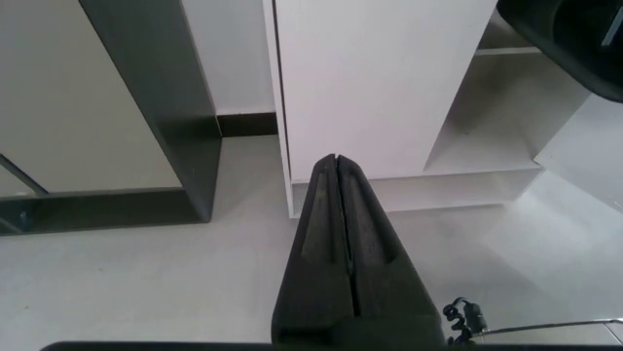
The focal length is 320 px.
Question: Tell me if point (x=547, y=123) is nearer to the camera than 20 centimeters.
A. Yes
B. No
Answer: B. No

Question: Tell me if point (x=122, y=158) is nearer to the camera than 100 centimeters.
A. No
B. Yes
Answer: B. Yes

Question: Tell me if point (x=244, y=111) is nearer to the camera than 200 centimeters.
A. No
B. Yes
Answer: B. Yes

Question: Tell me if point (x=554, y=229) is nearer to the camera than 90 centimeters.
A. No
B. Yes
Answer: B. Yes

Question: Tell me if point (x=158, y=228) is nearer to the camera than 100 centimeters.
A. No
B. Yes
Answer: B. Yes

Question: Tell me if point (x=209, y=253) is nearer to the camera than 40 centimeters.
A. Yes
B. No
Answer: B. No

